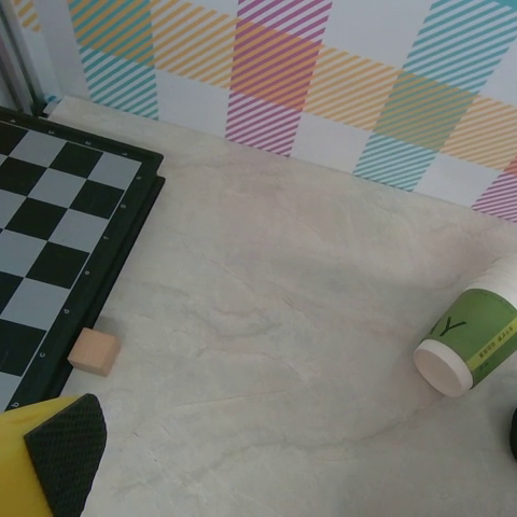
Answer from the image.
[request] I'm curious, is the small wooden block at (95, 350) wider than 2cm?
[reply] yes
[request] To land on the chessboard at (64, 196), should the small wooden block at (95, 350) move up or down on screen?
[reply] up
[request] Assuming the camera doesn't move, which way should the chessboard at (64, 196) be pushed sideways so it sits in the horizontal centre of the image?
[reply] right
